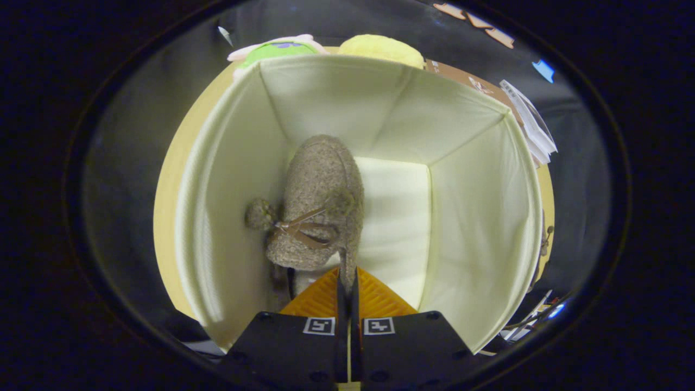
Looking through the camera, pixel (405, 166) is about 23.7 centimeters away.
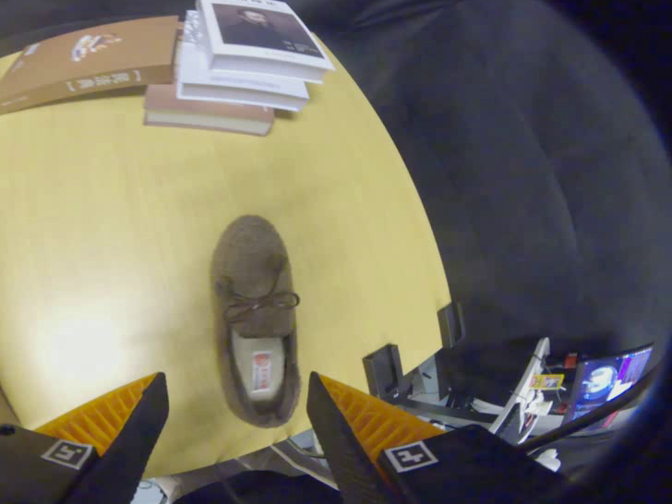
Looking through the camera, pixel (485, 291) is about 96.7 centimeters away.
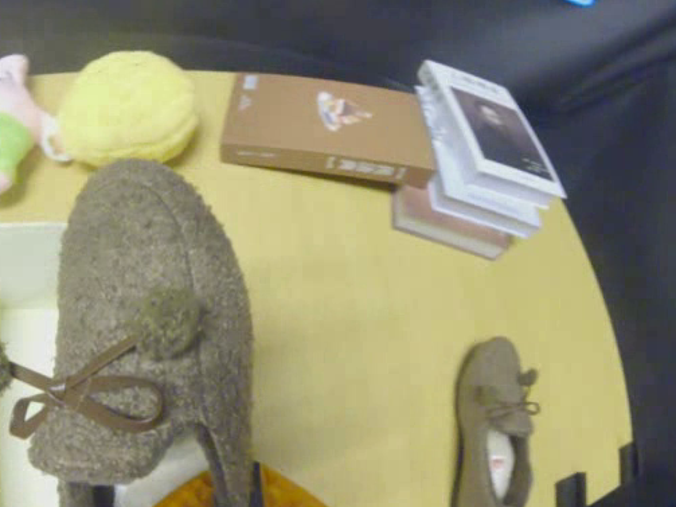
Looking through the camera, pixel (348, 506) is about 34.8 centimeters away.
